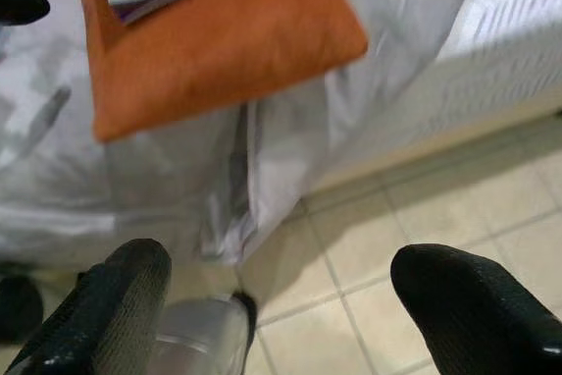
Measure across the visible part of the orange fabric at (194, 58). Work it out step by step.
Real size ≈ 22.6 cm
Opposite edges: (90, 68), (367, 43)
Size in the image = √((367 - 90)² + (68 - 43)²) = 278 px
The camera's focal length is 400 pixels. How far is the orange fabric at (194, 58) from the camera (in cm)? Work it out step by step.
Depth = focal length × real size / size in the image = 400 × 22.6 / 278 = 32.5 cm
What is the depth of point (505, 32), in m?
0.494
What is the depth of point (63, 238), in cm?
44.4
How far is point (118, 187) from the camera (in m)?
0.438
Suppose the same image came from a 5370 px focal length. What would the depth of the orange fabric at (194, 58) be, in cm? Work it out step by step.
Depth = focal length × real size / size in the image = 5370 × 22.6 / 278 = 436.6 cm
